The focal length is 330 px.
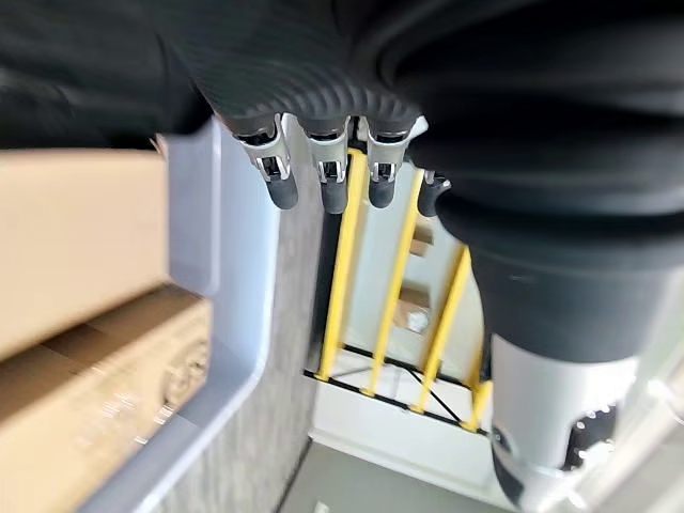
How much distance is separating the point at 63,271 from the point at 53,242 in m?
0.03

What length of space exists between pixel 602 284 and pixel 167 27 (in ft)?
0.31

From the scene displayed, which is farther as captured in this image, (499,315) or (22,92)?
(22,92)

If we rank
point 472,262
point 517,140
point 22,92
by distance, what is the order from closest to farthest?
point 517,140, point 472,262, point 22,92

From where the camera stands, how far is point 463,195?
0.07 meters

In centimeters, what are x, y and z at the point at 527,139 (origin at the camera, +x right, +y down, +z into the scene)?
(2.7, -2.1, 5.2)

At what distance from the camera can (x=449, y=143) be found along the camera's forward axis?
0.06 metres

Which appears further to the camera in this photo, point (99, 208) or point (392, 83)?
point (99, 208)

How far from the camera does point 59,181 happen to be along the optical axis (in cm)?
23.9

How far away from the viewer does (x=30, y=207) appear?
0.23 meters

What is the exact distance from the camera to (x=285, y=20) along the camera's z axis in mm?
62

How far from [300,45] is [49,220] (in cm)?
27.3

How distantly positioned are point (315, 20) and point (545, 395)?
90 millimetres

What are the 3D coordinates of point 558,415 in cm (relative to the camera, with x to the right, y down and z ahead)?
(4.7, 3.1, 7.5)

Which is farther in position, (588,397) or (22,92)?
(22,92)

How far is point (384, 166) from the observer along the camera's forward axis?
0.522ft

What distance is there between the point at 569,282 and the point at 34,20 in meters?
0.32

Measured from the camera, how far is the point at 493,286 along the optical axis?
0.07 metres

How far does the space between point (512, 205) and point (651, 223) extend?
0.86 inches

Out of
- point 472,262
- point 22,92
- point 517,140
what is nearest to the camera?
point 517,140

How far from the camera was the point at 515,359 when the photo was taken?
0.08 meters

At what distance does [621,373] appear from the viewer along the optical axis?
0.07m

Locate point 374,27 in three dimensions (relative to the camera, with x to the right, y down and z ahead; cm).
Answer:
(0.4, -4.3, 5.8)
